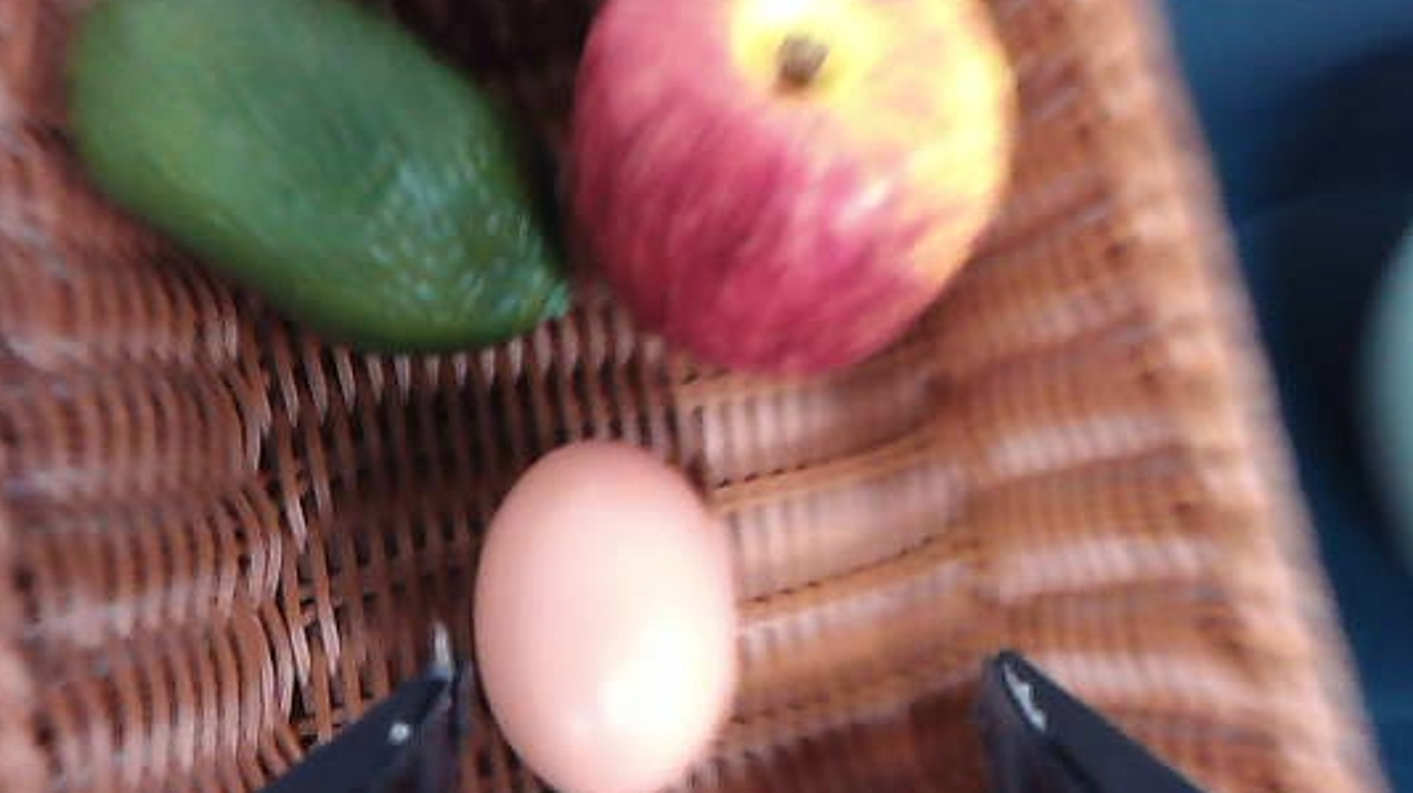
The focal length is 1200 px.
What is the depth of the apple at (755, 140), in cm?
18.8
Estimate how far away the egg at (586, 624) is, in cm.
20.3
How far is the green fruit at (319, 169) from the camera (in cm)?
18.9
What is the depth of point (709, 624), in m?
0.200
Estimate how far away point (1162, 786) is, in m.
0.098
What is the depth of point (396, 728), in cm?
10.9
